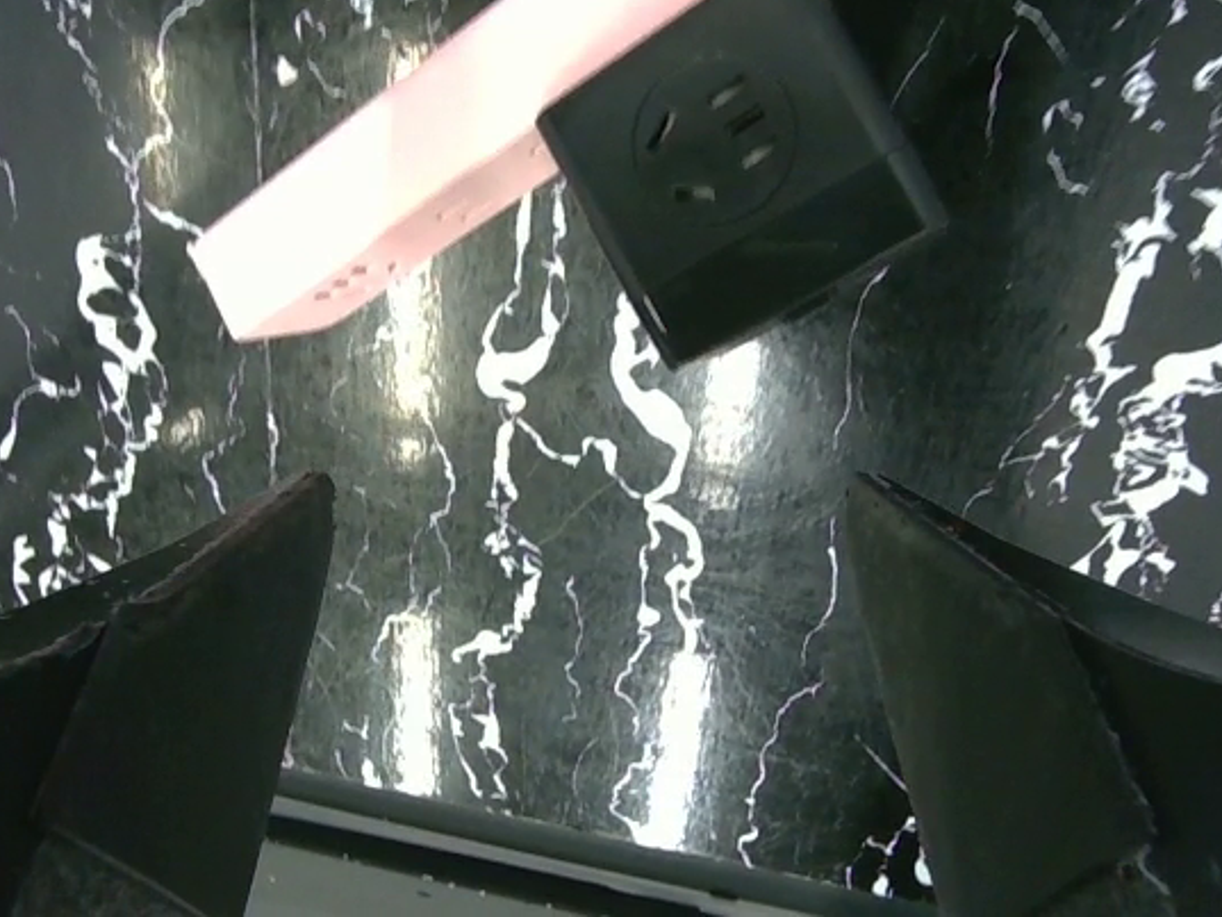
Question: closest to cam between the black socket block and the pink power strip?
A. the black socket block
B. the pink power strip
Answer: A

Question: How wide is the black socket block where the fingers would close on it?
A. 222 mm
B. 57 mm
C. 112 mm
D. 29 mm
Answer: B

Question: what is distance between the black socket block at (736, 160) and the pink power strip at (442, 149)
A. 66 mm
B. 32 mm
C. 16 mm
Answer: A

